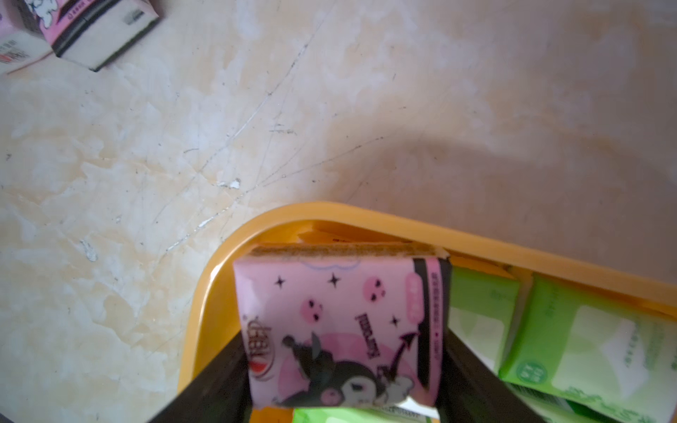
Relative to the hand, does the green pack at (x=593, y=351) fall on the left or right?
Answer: Right
